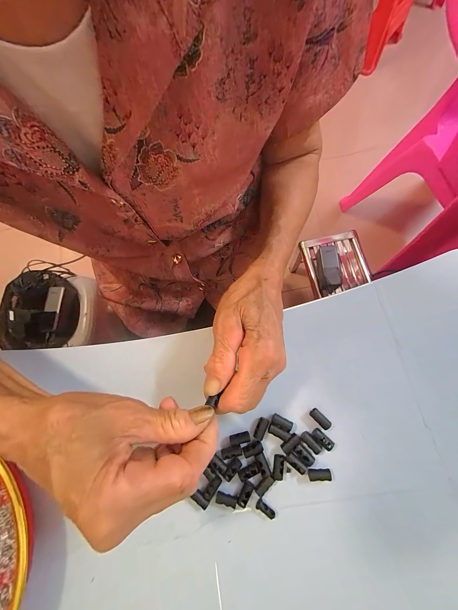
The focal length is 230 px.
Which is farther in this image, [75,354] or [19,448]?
[75,354]

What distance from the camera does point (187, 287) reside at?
0.378 m

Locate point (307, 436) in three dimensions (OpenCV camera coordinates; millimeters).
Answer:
(69, 115, 204)

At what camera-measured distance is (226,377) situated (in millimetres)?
173

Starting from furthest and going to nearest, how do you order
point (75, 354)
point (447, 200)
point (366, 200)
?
point (366, 200) > point (447, 200) > point (75, 354)

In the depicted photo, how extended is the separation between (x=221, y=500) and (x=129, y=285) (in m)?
0.306

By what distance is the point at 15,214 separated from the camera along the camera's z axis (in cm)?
19.4

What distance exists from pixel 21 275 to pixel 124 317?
51.5 cm

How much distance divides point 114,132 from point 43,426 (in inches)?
7.12

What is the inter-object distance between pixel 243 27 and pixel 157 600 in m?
0.414

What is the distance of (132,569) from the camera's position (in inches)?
7.85

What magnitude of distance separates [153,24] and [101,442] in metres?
0.209

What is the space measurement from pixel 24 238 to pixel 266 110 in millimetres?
849

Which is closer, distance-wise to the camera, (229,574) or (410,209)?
(229,574)

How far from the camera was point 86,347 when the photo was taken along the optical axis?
0.250 metres

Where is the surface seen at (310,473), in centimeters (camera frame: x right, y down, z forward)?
(6.9, 14.4, 19.9)

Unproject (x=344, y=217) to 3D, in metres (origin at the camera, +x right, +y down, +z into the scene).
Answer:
(0.546, -0.415, 1.102)

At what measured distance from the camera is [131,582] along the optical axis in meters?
0.197

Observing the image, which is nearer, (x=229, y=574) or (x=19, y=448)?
(x=19, y=448)

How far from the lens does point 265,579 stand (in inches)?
7.99

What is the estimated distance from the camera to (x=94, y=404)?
14.1cm

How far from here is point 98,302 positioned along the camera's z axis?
2.412 feet

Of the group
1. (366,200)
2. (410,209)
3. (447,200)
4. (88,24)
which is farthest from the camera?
(366,200)
